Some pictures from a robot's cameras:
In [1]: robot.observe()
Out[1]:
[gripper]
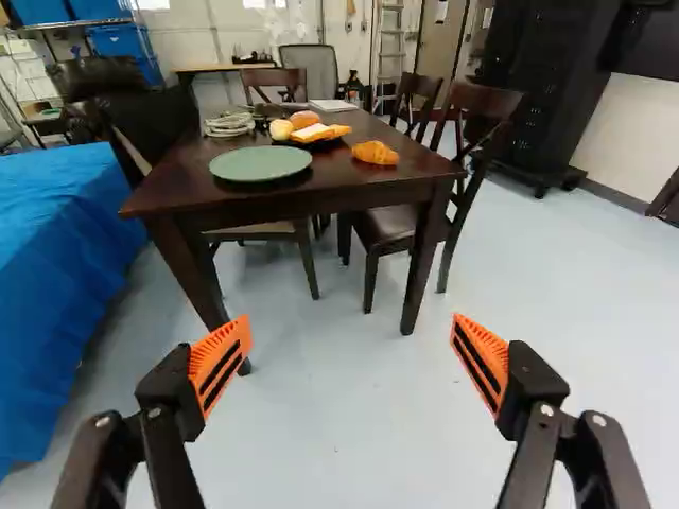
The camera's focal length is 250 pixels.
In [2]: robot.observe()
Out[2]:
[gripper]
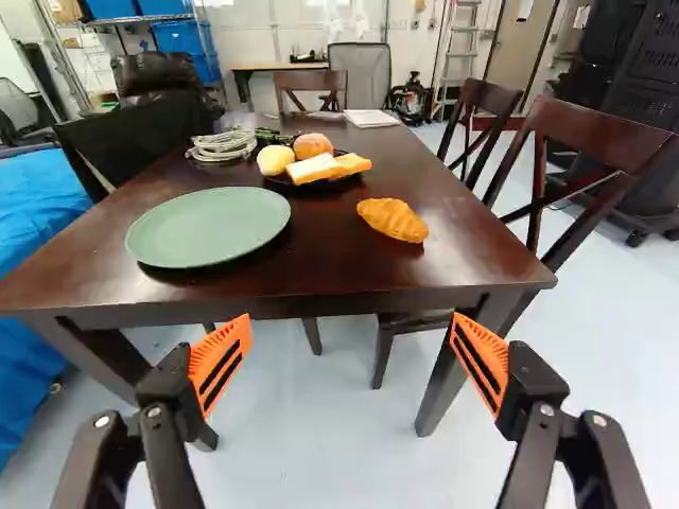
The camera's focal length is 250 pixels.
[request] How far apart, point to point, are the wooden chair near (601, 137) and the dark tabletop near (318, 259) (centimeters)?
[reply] 64.8
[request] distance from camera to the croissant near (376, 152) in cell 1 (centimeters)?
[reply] 67.1
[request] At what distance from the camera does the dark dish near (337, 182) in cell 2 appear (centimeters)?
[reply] 58.3
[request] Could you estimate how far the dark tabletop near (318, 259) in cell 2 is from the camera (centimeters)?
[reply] 37.5
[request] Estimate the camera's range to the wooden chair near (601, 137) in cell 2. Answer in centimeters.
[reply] 51.6
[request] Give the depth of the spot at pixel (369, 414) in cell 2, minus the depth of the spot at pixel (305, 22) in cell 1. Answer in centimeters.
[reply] -236.3
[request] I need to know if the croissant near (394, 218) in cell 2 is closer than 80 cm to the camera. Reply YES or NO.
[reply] YES
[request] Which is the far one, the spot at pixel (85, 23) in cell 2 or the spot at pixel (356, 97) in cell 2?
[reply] spot at pixel (85, 23) in cell 2
